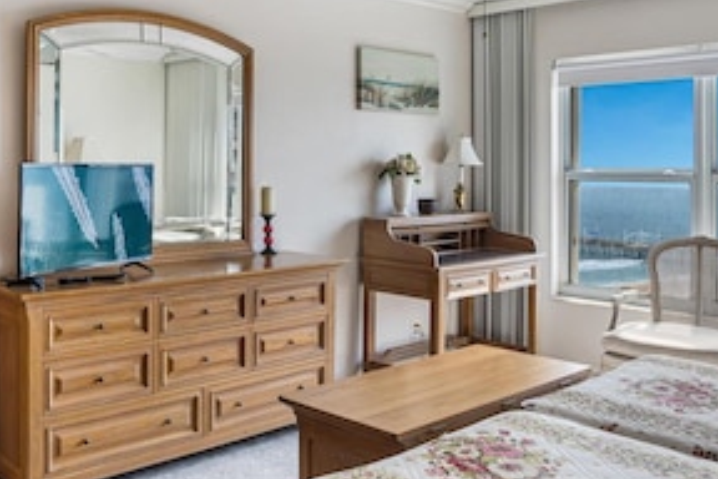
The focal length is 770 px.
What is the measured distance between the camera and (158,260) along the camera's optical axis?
3698 mm

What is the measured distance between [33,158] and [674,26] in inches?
145

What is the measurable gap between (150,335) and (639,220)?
10.8ft

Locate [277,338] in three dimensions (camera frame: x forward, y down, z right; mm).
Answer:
(3716, 470, -402)

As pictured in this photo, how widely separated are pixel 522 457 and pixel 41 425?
1.87m

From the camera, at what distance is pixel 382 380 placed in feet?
9.23

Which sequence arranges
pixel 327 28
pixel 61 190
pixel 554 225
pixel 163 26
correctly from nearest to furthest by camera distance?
pixel 61 190
pixel 163 26
pixel 327 28
pixel 554 225

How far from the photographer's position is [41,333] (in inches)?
112

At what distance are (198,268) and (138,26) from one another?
46.6 inches

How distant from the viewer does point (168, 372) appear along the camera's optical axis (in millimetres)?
3292

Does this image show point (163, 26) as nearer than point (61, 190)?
No

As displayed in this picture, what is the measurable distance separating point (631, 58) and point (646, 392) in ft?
9.97

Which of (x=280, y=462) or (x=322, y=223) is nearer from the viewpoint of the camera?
(x=280, y=462)

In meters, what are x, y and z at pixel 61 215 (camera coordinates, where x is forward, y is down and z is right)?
(3.07, -0.10, -1.23)

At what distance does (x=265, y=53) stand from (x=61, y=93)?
125 cm

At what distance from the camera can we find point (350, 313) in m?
4.75

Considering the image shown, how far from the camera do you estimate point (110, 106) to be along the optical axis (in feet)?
11.4

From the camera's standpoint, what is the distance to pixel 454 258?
476cm

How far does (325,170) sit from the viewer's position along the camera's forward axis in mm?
4546

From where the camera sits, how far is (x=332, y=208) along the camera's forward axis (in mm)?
4615

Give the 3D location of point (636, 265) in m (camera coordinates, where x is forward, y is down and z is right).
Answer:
(5.13, 0.16, 1.74)

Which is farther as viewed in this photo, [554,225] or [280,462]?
[554,225]

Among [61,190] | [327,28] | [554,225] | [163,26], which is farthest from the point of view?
[554,225]
